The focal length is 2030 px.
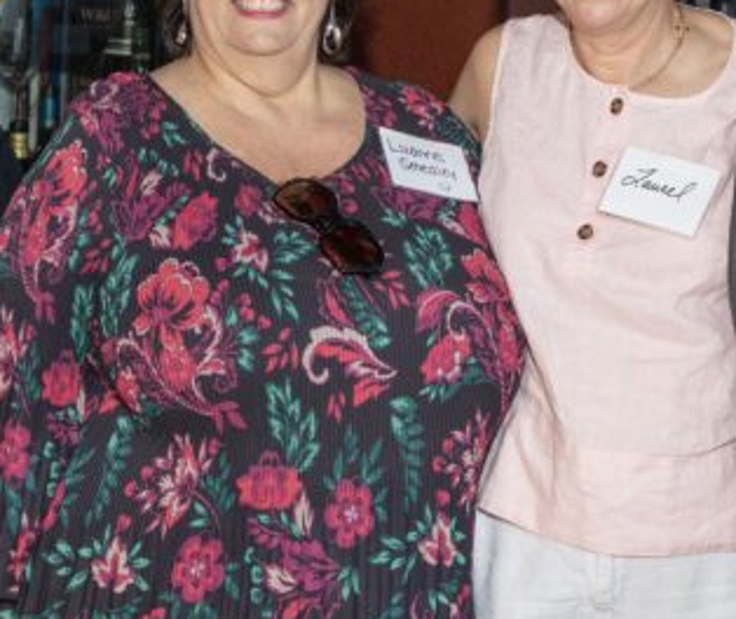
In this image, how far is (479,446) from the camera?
2.28m

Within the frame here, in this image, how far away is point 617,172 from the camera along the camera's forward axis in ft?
7.70

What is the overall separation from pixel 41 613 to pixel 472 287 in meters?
0.60

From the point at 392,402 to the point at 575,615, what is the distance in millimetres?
334

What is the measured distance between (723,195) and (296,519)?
2.03 feet

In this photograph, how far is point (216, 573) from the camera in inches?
85.7

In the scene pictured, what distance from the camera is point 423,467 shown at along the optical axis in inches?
87.4

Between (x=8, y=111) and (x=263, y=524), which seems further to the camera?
(x=8, y=111)

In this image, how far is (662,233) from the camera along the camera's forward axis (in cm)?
231

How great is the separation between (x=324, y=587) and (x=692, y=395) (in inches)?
18.5

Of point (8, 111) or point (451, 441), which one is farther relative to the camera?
point (8, 111)

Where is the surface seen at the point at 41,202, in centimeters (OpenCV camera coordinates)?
(-36, -12, 221)

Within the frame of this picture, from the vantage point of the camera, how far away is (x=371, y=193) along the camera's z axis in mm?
2330

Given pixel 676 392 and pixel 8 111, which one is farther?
pixel 8 111

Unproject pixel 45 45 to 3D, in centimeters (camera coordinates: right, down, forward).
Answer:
(-54, -44, 338)

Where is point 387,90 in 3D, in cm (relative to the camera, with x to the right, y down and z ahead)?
(2, -27, 249)

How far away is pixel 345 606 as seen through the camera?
2.19 meters

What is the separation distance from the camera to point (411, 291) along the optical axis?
2.26 metres

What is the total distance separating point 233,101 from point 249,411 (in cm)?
39

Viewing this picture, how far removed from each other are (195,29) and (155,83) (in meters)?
0.09

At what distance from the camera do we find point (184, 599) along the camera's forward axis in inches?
86.0
